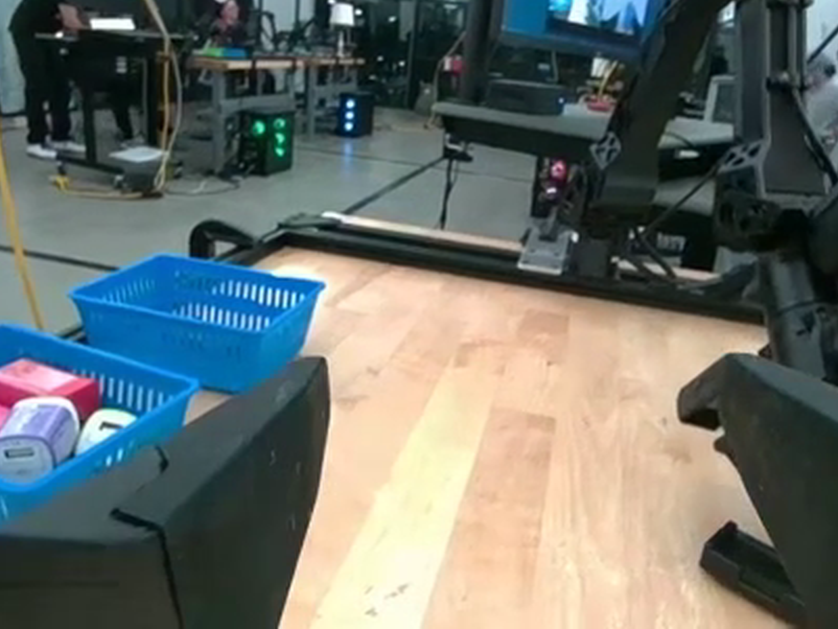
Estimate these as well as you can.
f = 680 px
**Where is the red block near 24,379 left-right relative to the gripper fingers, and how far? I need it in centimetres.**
25.0 cm left

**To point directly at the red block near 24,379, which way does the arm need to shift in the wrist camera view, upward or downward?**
down

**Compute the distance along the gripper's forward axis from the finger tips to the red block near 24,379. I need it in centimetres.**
approximately 22.7 cm

